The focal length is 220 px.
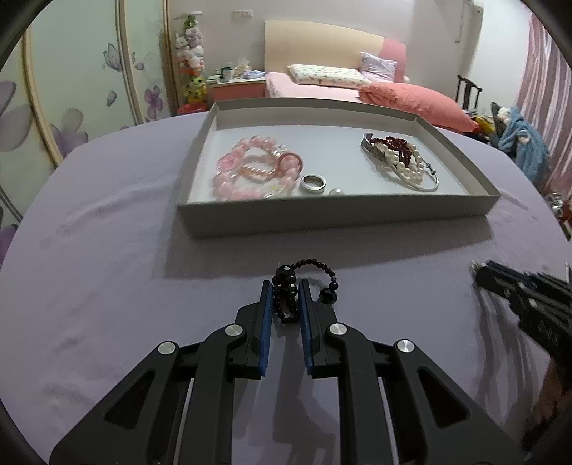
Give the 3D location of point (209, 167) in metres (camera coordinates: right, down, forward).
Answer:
(-0.075, -0.064, 0.204)

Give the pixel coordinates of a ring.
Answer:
(313, 182)

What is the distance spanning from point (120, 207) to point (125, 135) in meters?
0.211

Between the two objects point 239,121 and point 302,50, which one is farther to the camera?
point 302,50

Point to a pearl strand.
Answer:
[402,163]

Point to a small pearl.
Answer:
[335, 192]

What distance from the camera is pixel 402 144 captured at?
0.726 feet

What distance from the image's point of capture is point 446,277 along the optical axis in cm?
13.7

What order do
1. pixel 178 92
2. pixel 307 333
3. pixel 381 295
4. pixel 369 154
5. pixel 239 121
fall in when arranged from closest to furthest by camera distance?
pixel 307 333 < pixel 381 295 < pixel 369 154 < pixel 239 121 < pixel 178 92

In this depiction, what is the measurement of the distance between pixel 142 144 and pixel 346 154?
27.5cm

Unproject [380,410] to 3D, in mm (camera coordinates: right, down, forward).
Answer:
(24, 45, 38)

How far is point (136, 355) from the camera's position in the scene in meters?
0.095

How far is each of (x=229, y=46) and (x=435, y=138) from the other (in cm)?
205.1

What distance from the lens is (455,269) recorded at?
0.141 m

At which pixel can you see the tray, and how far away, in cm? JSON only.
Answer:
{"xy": [336, 216], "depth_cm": 15.0}

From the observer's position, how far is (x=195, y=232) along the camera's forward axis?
14.4 centimetres

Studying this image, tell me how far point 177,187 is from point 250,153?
0.079 meters

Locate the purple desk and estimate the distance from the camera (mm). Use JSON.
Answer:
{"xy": [107, 272], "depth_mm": 127}

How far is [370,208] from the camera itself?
0.146 m

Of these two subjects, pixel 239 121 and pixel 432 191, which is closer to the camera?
pixel 432 191

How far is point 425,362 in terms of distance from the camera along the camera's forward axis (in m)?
0.050

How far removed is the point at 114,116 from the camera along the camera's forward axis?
803 mm

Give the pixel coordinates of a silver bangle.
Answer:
[422,182]
